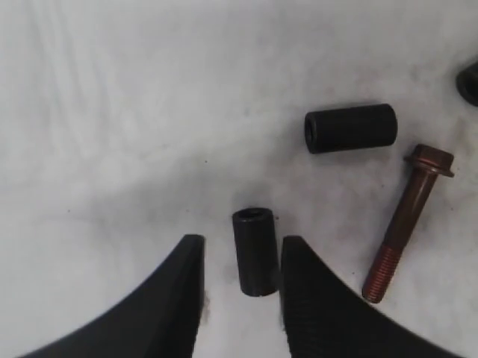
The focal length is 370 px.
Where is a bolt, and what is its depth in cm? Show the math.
Pixel: (430, 162)
Endpoints: (369, 271), (439, 150)
Apparent span = sqrt((439 - 369)^2 + (271 - 150)^2) = 140 px
Actual span ≈ 6.2 cm
Depth = focal length * actual span / apparent span = 370 * 6.2 / 140 = 16.4 cm
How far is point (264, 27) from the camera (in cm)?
15.6
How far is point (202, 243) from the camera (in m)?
0.11
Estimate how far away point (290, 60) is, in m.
0.16
